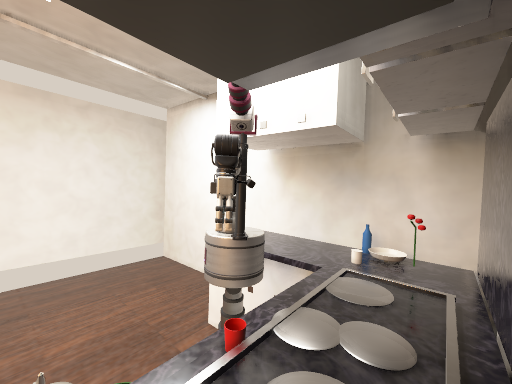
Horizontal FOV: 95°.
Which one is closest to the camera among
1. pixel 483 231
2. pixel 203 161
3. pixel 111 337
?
pixel 483 231

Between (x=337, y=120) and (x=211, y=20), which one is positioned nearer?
(x=211, y=20)

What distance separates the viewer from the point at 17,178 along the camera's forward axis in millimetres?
3592

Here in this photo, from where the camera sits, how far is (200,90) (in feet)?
11.41

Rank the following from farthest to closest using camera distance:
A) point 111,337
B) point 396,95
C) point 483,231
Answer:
1. point 111,337
2. point 483,231
3. point 396,95

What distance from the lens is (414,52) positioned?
27.37 inches

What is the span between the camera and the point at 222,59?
0.46 m

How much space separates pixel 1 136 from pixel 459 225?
18.620 ft

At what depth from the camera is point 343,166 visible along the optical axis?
2306mm

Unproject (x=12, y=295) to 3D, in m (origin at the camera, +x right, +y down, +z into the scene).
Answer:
(-2.934, 1.247, 2.799)

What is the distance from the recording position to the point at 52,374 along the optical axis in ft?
5.57

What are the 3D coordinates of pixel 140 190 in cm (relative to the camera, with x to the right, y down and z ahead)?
(-250.6, -3.3, 503.9)

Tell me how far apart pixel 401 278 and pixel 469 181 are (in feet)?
3.18

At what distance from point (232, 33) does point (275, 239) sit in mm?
2091

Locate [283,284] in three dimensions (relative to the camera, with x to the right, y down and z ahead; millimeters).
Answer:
(214, 720, 1809)

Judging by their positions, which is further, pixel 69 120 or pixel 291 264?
pixel 69 120

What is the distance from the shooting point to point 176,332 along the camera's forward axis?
7.288ft

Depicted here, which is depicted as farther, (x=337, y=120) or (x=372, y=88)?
(x=372, y=88)

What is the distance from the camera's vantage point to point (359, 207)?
221.0 cm

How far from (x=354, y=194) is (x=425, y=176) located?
0.57 metres

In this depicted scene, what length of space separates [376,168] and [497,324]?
1422mm

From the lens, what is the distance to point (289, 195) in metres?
2.70

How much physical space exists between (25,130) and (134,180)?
5.920ft
